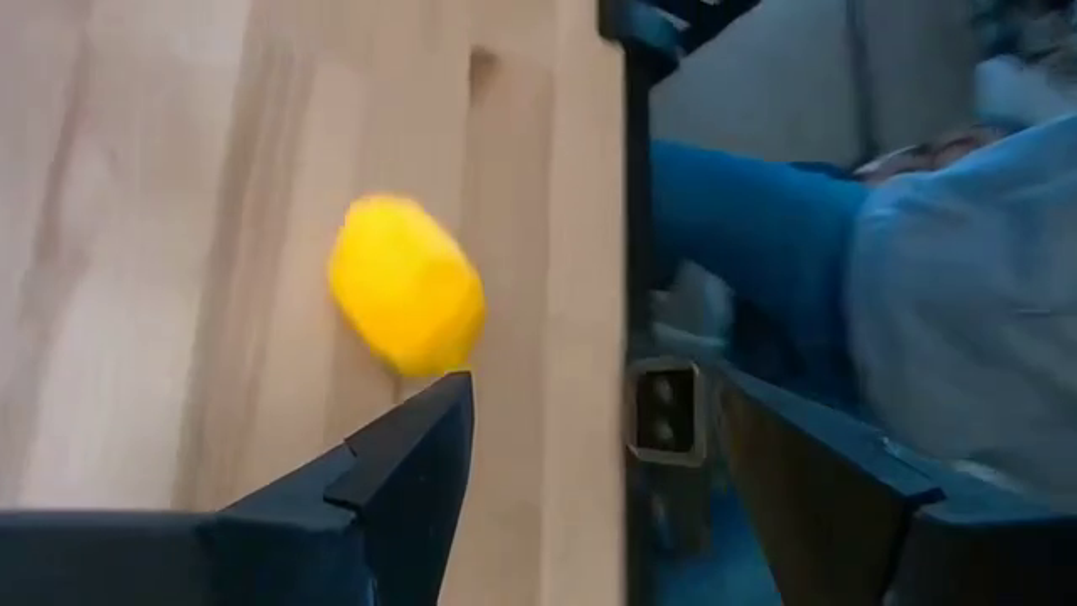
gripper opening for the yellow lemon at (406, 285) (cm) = 6.3
